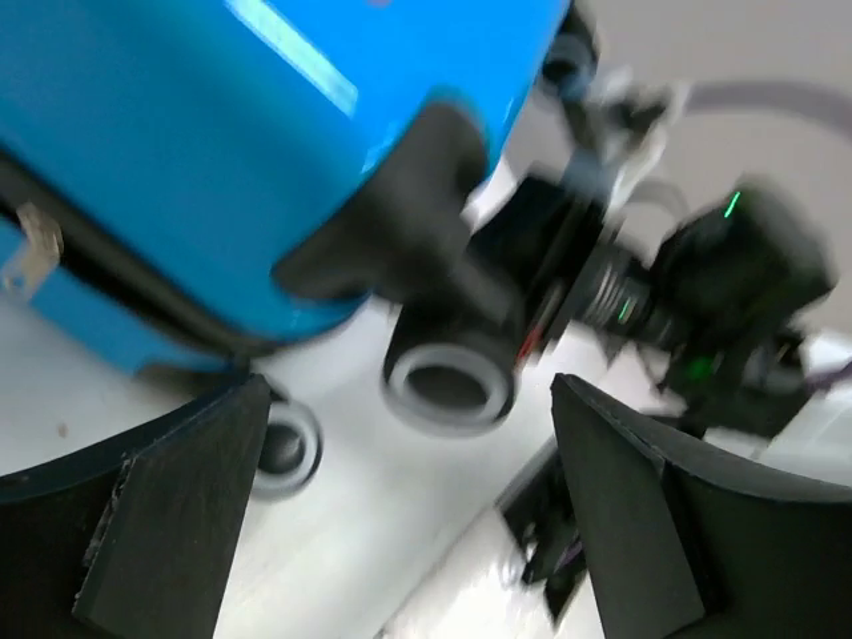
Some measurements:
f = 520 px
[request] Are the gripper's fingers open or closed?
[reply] Open, with a gap between them
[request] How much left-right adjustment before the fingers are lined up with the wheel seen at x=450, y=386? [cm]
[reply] 1.5 to the right
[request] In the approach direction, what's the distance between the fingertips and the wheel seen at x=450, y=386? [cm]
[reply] 3.7
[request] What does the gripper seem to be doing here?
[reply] It seems to be approaching or handling a shiny blue case that looks like a small suitcase.
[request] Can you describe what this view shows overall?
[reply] A shiny blue case with black trim and dark wheel-like parts with grey rims fills the upper left, above a pale surface. Two dark gripper fingers come in from the bottom corners. On the right, blurry black equipment with small green glints and some cables can be seen.
